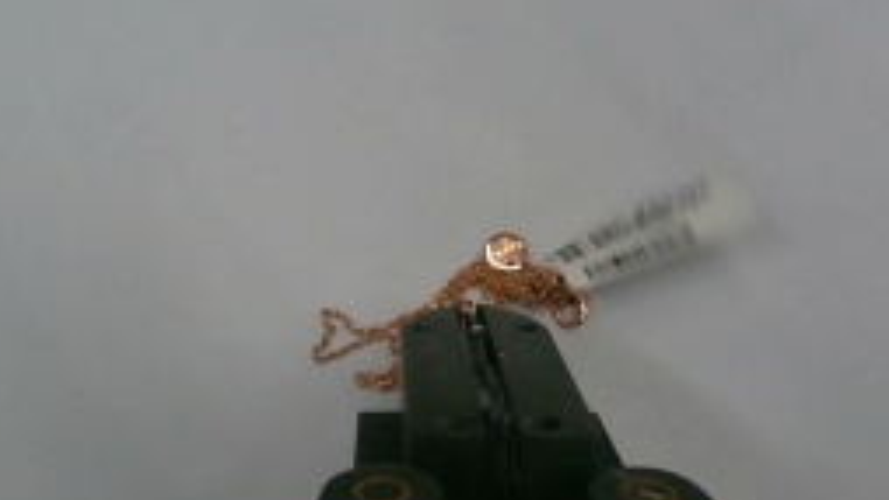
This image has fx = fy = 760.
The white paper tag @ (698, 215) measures 1.2 centimetres across.
